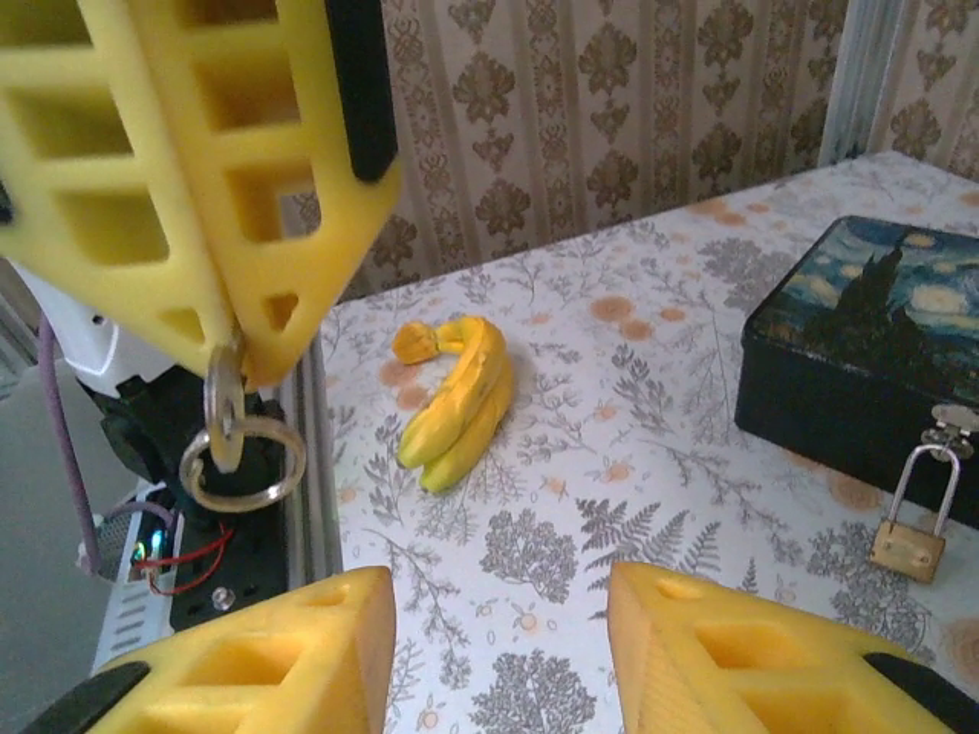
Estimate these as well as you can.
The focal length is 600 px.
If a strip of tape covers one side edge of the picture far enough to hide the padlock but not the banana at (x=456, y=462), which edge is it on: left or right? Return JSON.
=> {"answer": "right"}
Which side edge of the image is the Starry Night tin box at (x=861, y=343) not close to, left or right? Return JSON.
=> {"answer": "left"}
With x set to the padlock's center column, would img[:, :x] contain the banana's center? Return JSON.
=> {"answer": "yes"}
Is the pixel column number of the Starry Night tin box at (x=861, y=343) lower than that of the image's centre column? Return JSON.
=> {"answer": "no"}
